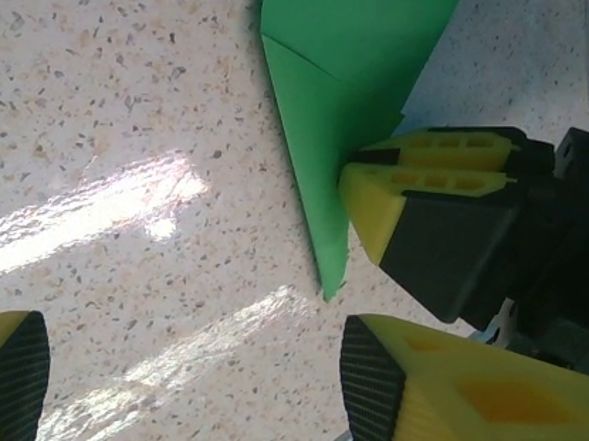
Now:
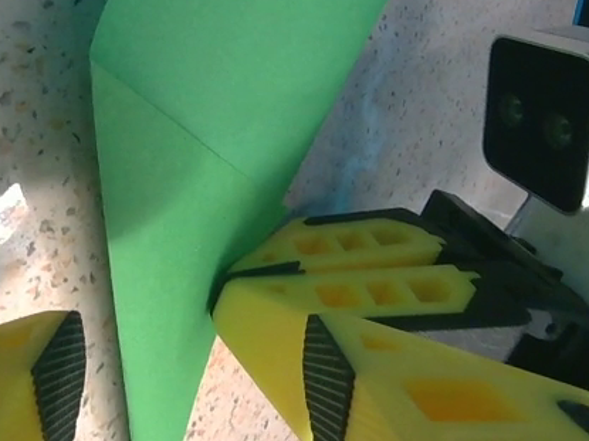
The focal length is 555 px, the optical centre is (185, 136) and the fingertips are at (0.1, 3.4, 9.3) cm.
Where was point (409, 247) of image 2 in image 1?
[486, 149]
